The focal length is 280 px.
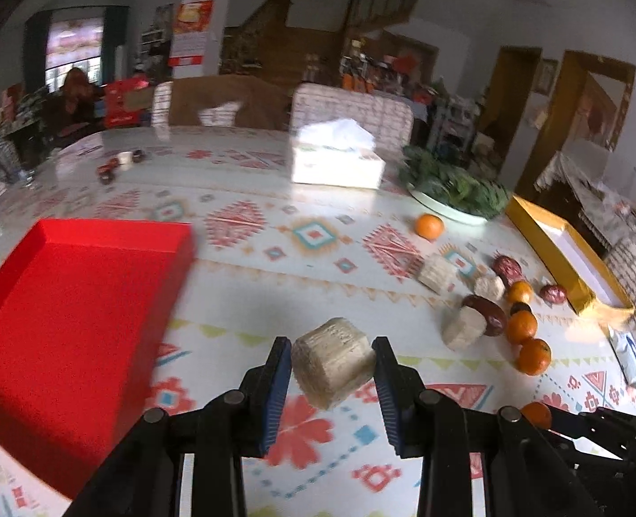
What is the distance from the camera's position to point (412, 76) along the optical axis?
241.0cm

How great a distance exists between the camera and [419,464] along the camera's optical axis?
129 mm

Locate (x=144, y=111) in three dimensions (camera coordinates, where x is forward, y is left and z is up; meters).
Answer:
(1.896, 1.608, 1.368)

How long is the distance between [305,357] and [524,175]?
3.006 m

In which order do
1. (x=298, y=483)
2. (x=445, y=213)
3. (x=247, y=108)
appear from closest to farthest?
(x=298, y=483) < (x=445, y=213) < (x=247, y=108)

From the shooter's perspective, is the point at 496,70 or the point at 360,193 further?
the point at 496,70

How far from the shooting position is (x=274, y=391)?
0.082 m

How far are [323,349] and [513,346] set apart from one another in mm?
231

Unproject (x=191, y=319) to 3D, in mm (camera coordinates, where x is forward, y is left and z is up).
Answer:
(192, 98, -46)

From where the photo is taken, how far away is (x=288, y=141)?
56.0cm

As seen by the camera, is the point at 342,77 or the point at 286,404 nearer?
the point at 286,404

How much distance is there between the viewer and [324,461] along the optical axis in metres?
0.129

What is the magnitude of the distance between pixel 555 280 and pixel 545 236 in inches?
3.23

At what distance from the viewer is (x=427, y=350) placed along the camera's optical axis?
202 mm

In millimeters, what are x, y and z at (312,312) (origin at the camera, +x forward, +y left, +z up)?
(217, 5, -43)

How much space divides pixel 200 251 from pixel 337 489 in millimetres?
232

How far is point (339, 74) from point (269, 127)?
6.475 ft

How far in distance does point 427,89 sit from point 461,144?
4.609ft

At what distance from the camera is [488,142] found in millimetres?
2817

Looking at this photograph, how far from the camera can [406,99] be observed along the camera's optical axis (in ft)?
7.704

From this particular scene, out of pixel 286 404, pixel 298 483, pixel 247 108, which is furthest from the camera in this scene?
pixel 247 108

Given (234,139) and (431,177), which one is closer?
(431,177)

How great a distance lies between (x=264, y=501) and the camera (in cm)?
10.4
